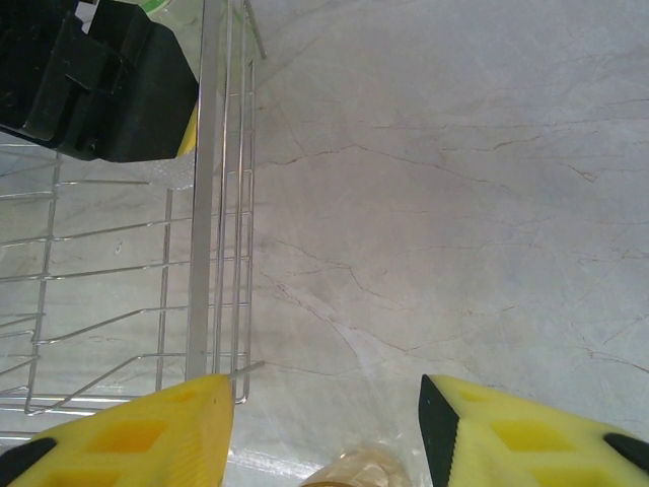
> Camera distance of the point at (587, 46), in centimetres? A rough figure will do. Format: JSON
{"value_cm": 25}
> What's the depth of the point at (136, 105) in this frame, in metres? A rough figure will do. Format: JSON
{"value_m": 0.16}
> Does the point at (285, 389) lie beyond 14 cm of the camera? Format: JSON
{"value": true}
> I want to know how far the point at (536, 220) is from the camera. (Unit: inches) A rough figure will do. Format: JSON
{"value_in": 9}
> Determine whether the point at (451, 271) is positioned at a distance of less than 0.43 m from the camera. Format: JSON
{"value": true}
